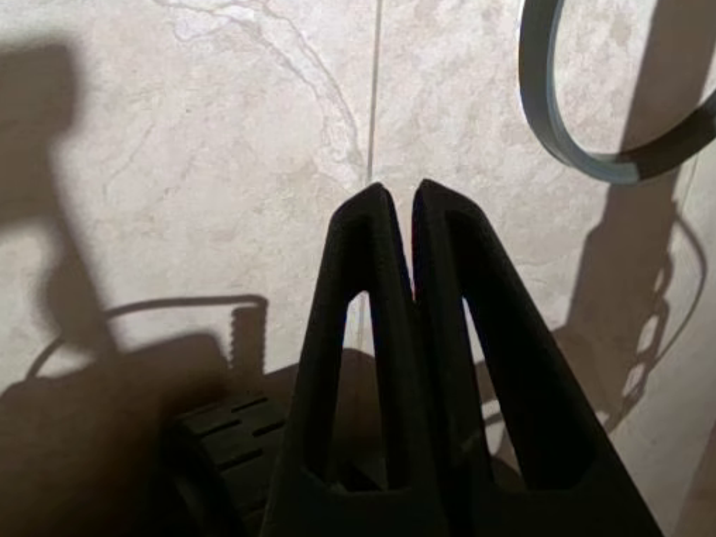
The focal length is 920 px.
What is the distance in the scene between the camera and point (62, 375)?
0.477 metres

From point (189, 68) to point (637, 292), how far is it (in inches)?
18.17

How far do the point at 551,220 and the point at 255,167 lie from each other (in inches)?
9.73

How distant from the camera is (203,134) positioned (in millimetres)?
449

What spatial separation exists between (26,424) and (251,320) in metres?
0.135

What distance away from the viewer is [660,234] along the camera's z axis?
72.5 centimetres

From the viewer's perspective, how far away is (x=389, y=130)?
513 millimetres

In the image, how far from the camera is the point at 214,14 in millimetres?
419

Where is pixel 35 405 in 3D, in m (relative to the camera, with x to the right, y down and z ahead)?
(-0.171, 0.072, 0.478)

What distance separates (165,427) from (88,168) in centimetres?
17.7

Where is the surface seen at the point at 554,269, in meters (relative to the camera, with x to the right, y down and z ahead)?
(0.140, 0.001, 0.670)

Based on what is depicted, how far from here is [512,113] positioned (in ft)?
1.836

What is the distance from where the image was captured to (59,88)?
0.397 meters

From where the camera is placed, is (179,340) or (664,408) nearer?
(179,340)

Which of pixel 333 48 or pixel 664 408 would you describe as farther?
pixel 664 408

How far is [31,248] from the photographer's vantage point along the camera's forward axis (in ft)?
1.411

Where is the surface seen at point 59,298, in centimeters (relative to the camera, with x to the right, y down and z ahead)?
(-15.0, 1.5, 45.3)

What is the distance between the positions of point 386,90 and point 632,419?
50.0 centimetres

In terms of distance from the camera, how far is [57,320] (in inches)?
18.05

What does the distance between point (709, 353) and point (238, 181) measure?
1.894 feet
